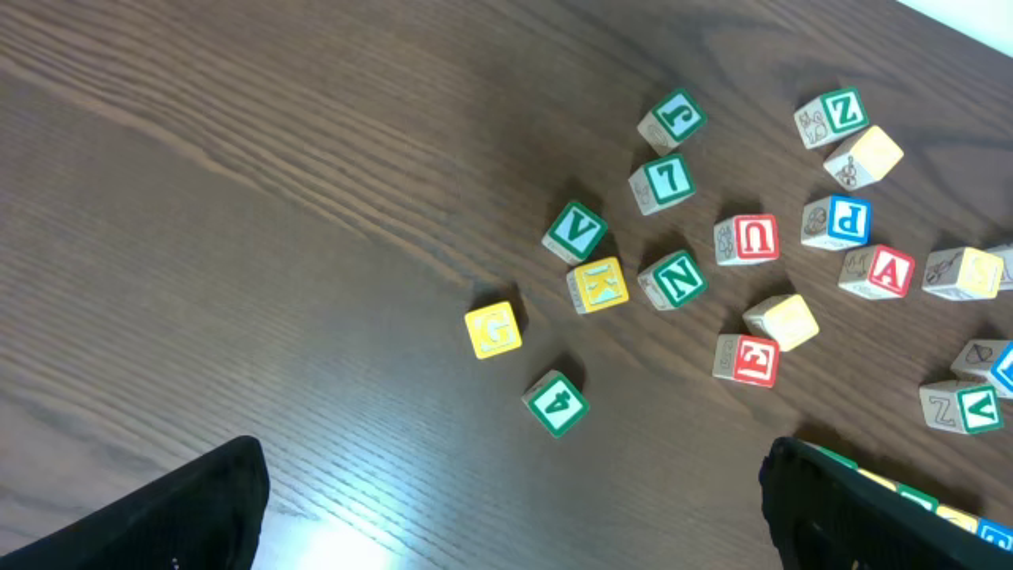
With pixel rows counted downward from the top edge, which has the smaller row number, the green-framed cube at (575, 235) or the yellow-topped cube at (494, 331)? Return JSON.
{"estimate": "the green-framed cube"}

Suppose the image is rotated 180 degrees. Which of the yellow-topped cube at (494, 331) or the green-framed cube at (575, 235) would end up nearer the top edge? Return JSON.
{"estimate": "the yellow-topped cube"}

